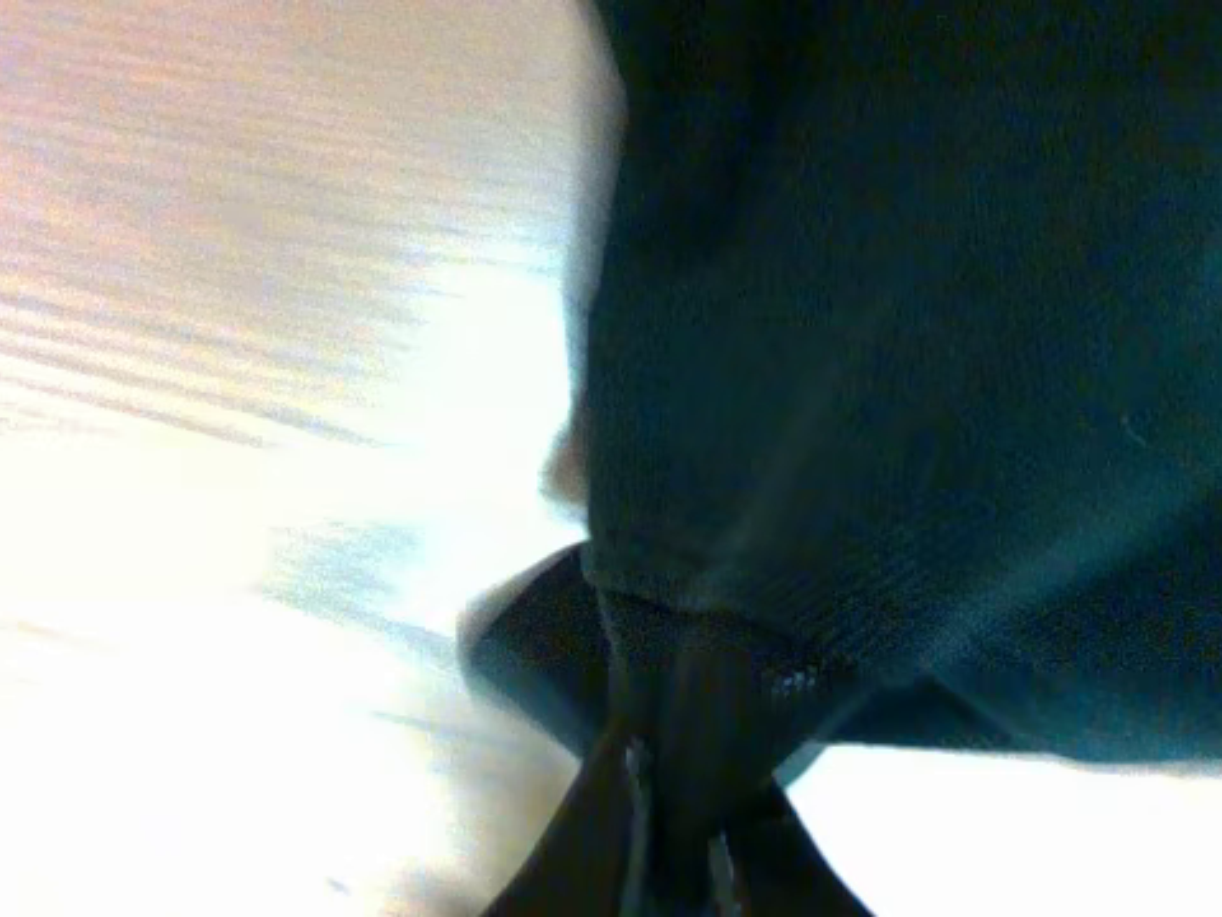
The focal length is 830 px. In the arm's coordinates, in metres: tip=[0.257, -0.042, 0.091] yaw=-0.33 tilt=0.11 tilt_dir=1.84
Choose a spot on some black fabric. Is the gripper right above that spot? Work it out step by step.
Black fabric: at (1034, 357)
Spot straight below the gripper: (699, 455)
Error right in the picture: about 0.070 m
Error up in the picture: about 0.025 m
Picture right, in the arm's axes = (cos(yaw), sin(yaw)) = (cos(-0.33), sin(-0.33)) = (0.946, -0.324)
Picture up, in the arm's axes = (-sin(yaw), cos(yaw)) = (0.324, 0.946)
Move = error right * picture right + error up * picture up = 0.070 * (0.946, -0.324) + 0.025 * (0.324, 0.946) = (0.074, 0.001) m
Goal = tip + move = (0.257, -0.042) + (0.074, 0.001) = (0.331, -0.041) m
Length of the move = sqrt(0.074^2 + 0.001^2) = 0.074 m
Lined up (within 0.02 m)? 0.074 >= 0.02, so no
